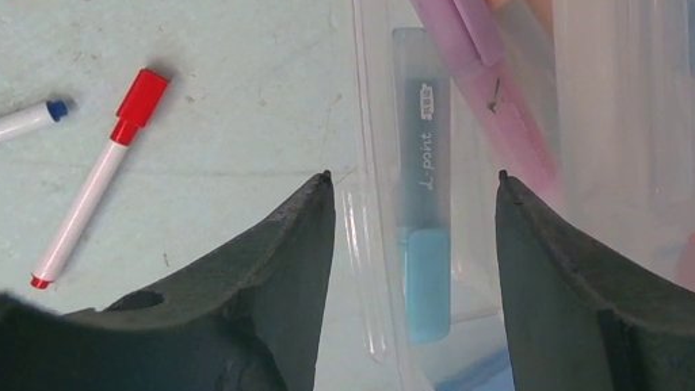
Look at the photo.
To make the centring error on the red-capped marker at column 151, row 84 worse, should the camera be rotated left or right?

right

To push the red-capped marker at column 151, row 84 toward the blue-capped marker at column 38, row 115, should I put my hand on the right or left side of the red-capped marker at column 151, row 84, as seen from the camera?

right

